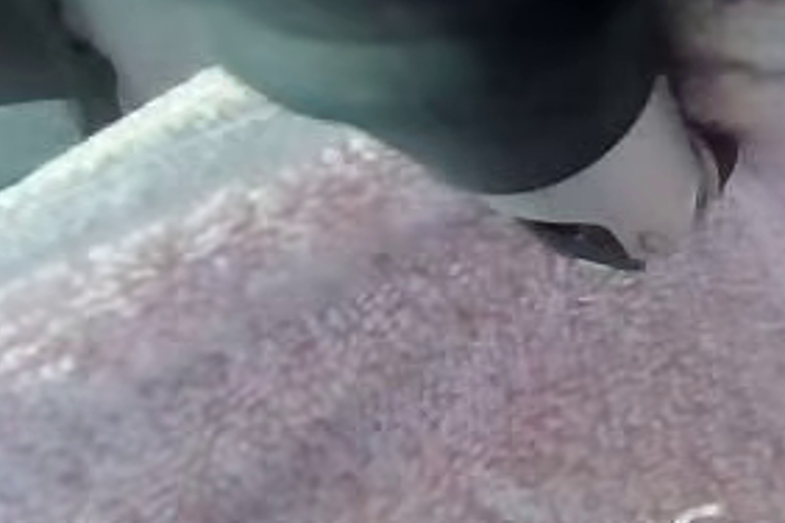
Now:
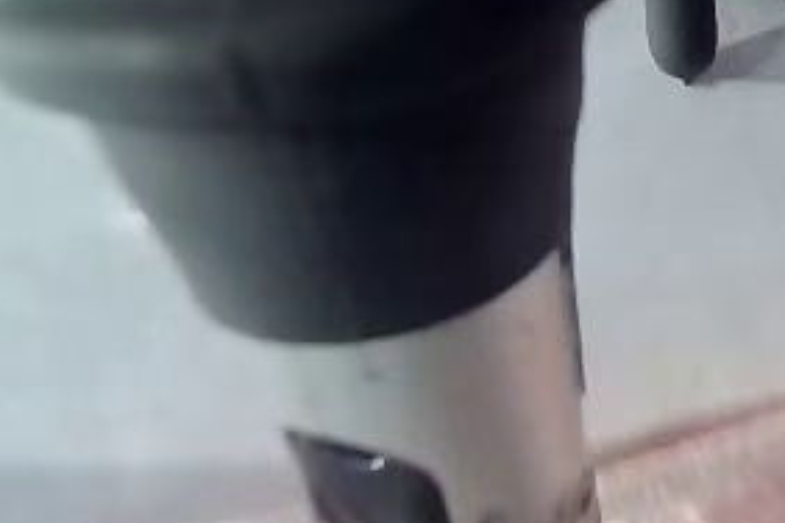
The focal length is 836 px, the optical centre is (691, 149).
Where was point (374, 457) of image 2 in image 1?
on the gripper
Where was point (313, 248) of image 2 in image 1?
on the gripper
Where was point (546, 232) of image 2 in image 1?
on the gripper
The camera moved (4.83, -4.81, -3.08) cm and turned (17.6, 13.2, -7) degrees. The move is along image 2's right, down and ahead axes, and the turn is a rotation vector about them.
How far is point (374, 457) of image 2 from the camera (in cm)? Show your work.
In image 1: it moves with the camera, so can't triangulate
Depth by eye ≈ 7.2 cm
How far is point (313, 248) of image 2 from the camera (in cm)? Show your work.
In image 1: it moves with the camera, so can't triangulate
Depth by eye ≈ 6.0 cm
